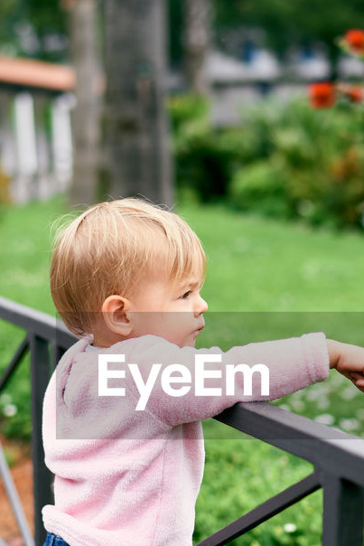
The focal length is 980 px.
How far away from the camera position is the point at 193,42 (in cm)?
2639

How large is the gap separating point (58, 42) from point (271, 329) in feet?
173

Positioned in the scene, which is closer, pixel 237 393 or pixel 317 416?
pixel 237 393

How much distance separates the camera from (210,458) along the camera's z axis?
14.6 feet

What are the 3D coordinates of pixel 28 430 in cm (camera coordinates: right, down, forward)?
(-79, 81, 499)

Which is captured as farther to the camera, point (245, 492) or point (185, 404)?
point (245, 492)

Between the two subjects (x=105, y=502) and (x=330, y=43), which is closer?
(x=105, y=502)

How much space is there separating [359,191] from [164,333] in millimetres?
16054

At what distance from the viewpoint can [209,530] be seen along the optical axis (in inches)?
143

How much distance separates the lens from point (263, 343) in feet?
5.64

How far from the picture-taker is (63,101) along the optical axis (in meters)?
34.1

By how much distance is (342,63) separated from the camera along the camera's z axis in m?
51.0

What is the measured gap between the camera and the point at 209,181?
22291mm

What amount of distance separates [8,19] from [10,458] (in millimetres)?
51089

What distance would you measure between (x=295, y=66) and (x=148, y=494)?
2047 inches

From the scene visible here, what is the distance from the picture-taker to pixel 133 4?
30.7 feet

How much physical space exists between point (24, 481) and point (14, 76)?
25953 millimetres

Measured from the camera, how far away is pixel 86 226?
5.90 feet

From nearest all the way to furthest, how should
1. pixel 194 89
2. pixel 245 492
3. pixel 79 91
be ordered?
pixel 245 492, pixel 79 91, pixel 194 89

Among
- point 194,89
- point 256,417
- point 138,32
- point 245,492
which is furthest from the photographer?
point 194,89

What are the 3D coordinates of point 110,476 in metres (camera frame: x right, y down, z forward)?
(-0.13, 0.38, 1.80)

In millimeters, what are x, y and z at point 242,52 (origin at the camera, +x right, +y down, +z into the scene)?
(3414, -12350, 57316)

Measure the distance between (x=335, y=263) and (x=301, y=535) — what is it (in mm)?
9452
